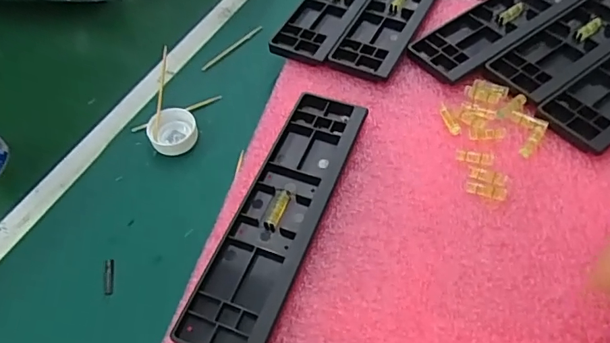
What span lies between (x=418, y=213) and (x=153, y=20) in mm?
316

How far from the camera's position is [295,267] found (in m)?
0.244

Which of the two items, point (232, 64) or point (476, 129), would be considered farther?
point (232, 64)

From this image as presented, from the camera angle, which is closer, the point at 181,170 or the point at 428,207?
the point at 428,207

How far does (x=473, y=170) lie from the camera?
26.9cm

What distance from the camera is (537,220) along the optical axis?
0.828 ft

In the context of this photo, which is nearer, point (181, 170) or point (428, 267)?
point (428, 267)

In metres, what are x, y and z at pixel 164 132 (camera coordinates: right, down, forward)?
(-0.092, -0.025, 0.324)

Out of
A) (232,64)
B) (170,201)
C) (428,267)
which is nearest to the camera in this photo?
(428,267)

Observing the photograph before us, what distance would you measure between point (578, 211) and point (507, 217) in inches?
1.43

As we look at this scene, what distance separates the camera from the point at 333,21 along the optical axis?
0.350m

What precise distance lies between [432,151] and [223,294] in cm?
14.0

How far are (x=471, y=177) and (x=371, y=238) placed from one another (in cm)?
6.5

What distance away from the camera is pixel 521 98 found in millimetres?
295

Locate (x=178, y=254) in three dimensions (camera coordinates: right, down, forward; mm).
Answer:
(-71, 46, 278)

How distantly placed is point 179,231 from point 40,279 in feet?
0.258

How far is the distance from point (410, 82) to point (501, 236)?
0.116m

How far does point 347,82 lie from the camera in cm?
31.8

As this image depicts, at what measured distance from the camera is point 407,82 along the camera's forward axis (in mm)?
316

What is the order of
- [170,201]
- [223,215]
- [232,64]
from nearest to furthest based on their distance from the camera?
[223,215] < [170,201] < [232,64]

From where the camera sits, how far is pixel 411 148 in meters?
0.284

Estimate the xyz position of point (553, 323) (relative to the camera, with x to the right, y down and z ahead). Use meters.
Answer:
(0.111, 0.068, 0.221)

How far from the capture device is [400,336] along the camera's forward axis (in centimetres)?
22.3
